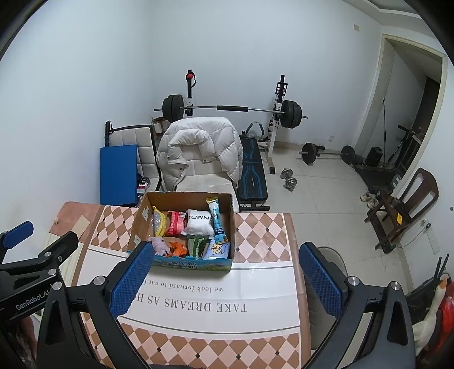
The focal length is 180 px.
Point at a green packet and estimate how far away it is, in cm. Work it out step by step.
Location: (196, 242)
Opposite edges: (187, 246), (205, 246)
Size in the image = 205 - 187 = 18 px
Real size ~ 5.6 cm
Distance from the camera = focal length * real size / size in the image = 180 * 5.6 / 18 = 56.0 cm
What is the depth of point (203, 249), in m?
0.533
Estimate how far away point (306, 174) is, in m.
2.000
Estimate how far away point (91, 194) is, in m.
0.903
